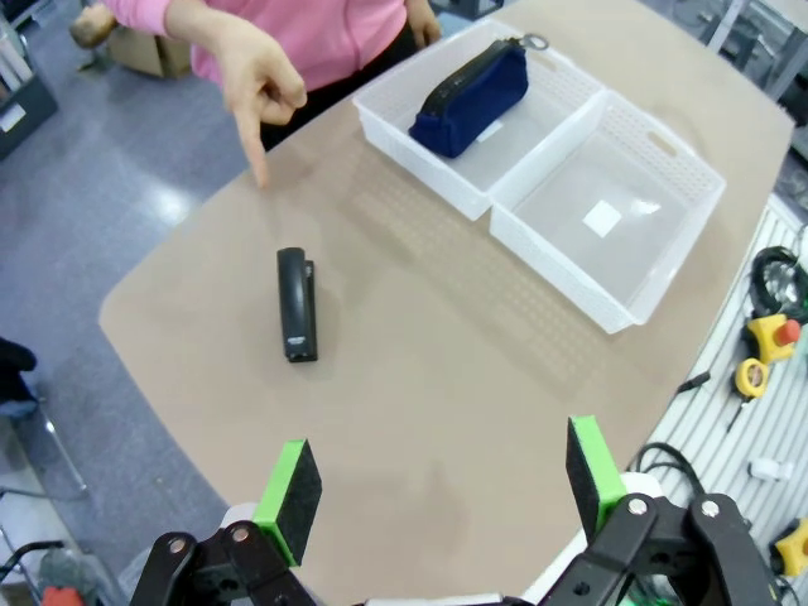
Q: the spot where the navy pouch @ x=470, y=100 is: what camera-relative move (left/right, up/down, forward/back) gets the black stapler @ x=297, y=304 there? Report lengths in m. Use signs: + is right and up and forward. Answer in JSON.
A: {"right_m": 0.193, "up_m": 0.264, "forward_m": 0.083}
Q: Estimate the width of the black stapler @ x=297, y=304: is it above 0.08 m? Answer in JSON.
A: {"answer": false}
